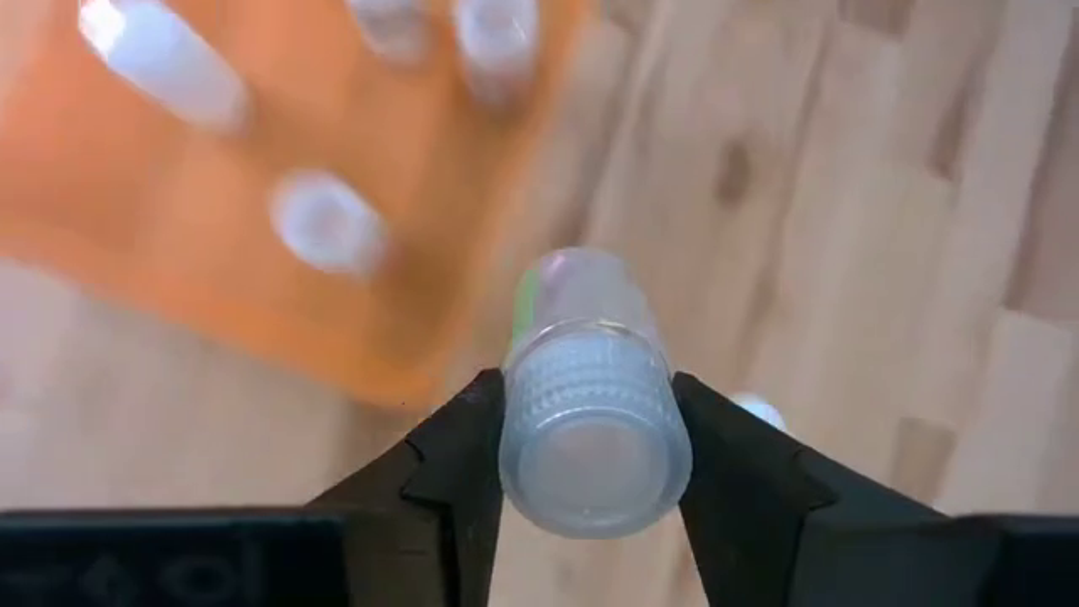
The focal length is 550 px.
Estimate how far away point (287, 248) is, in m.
0.261
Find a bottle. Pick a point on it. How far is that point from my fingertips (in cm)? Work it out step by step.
Where the fingertips would meet: pixel (594, 404), depth ≈ 11.0 cm
Bottle: pixel (594, 449), depth ≈ 8.4 cm
Forward = object depth − fingertip depth = 8.4 − 11.0 = -2.6 cm
Right of the fingertips ≈ -0.2 cm
Down from the fingertips ≈ 0.3 cm
Straight-line distance = √(forward² + right² + down²) = √((-2.6)² + (-0.2)² + 0.3²) = 2.6 cm
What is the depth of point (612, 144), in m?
0.277
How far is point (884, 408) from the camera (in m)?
0.279
